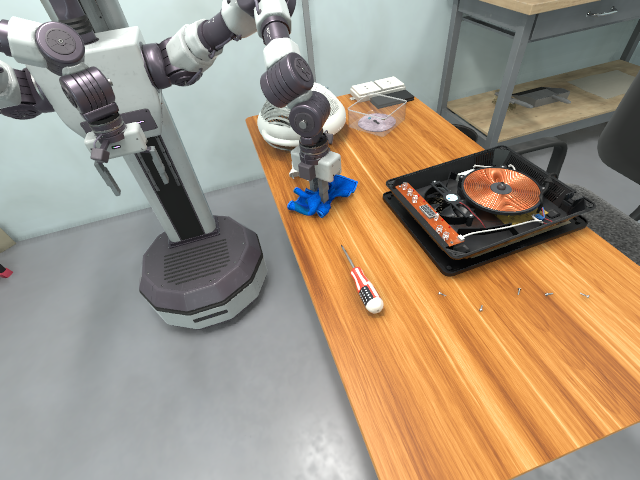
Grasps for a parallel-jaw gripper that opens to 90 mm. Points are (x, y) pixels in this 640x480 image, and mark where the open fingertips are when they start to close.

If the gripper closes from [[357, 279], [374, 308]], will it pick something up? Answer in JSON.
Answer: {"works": false, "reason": "too_narrow"}

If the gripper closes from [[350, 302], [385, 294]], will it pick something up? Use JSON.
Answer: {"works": true}

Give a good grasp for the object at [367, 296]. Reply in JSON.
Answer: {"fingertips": [[352, 297], [377, 287]]}

